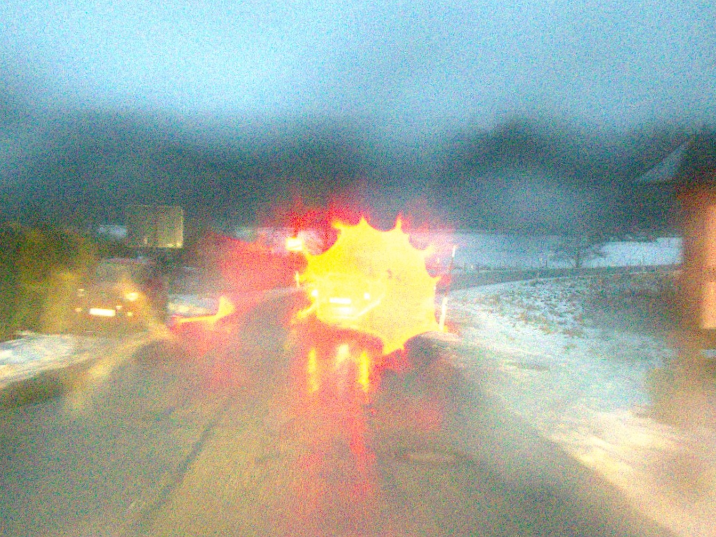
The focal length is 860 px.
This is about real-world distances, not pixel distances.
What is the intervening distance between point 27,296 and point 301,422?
31.6 feet

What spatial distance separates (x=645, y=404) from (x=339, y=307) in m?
10.6

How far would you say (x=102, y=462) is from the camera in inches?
260

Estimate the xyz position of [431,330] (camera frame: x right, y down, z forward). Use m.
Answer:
(2.01, 1.64, 24.06)

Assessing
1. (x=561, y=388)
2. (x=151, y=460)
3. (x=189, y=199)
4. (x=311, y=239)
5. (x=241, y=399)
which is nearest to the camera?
(x=151, y=460)

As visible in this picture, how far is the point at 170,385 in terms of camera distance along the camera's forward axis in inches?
436

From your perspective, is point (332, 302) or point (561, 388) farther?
point (332, 302)

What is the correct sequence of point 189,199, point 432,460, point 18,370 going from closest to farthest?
point 432,460 → point 18,370 → point 189,199

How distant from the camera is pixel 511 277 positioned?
23904 millimetres

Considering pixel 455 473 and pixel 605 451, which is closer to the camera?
pixel 455 473

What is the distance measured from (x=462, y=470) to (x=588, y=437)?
80.3 inches

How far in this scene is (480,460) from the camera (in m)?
7.33

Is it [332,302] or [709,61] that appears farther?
[332,302]

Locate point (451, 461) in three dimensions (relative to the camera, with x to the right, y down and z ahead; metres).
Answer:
(0.79, 1.56, 7.37)

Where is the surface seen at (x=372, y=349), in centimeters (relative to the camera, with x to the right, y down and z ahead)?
(35, 184, 2057)

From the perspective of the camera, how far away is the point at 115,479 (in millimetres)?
6449

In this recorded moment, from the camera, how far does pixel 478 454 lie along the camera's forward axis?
774 centimetres

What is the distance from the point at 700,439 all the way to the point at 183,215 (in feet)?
70.3

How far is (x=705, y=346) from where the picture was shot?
875 cm

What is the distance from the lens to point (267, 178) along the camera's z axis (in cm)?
4861

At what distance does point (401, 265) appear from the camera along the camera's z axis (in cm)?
2420

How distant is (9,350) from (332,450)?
8.73m

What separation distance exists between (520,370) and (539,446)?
6.52 m
